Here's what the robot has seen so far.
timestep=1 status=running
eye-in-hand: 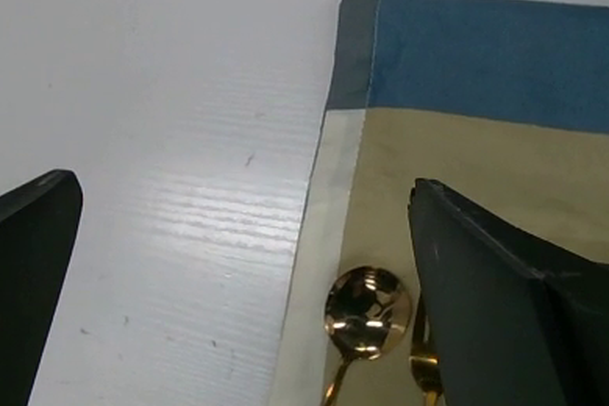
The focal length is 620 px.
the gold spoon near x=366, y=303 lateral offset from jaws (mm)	right by 53
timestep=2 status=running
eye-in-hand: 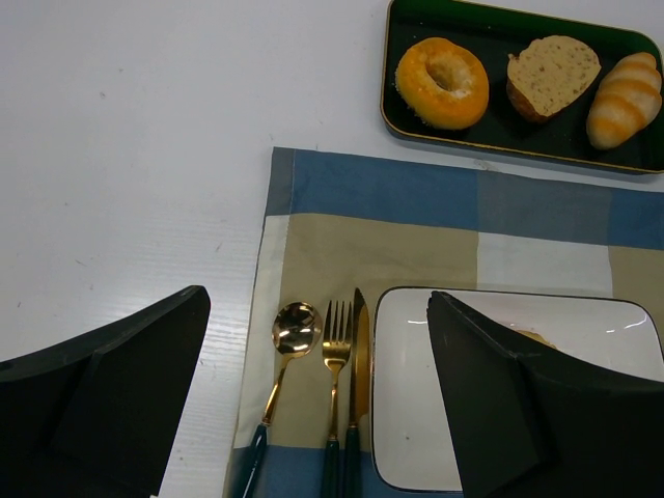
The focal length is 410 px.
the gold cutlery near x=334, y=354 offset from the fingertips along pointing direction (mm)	70
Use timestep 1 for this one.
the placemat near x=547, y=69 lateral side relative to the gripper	right
